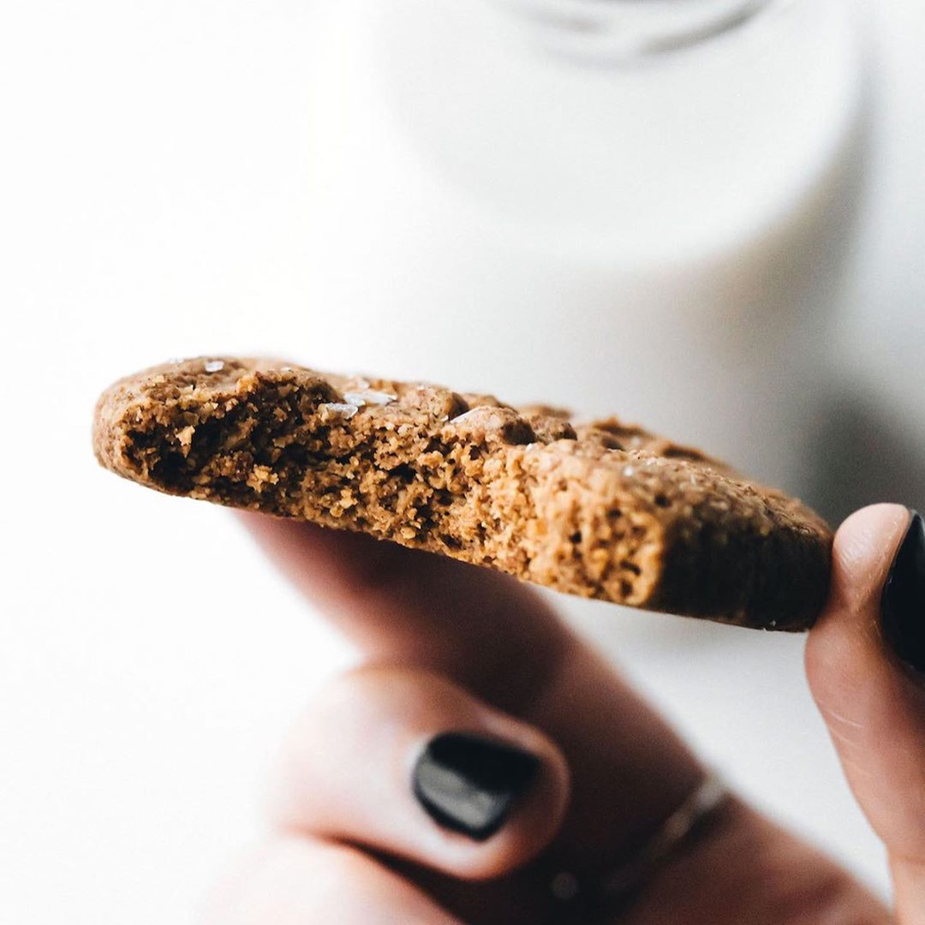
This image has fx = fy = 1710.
- How far does the cookie at 476,485 lie from the point of view of this shot?
[A] 222 millimetres [B] 73 millimetres [C] 42 millimetres [D] 127 millimetres
- [D]
- Farther one, the spot at pixel 553,256 or the spot at pixel 869,641?
[A] the spot at pixel 553,256 [B] the spot at pixel 869,641
- [A]
- Measure the cookie at 476,485 to the spot at pixel 869,641, straight line.
[A] 57 millimetres [B] 36 millimetres
- [B]
- How far back from the lens is the silver ring at 647,848?
[A] 395 millimetres [B] 189 millimetres
- [B]
- Can you measure the silver ring at 647,848 to the spot at pixel 528,608?
[A] 48 millimetres [B] 122 millimetres [C] 30 millimetres [D] 76 millimetres
- [C]
- Report the depth value at the spot at pixel 528,608.
[A] 190 millimetres [B] 116 millimetres
- [A]
- Tell me the distance from the viewpoint to the spot at pixel 372,106.
[A] 178 millimetres [B] 85 millimetres
- [A]
- Let me check the distance from the spot at pixel 553,256 to the spot at pixel 372,106.
[A] 63 millimetres [B] 25 millimetres [C] 40 millimetres
- [B]
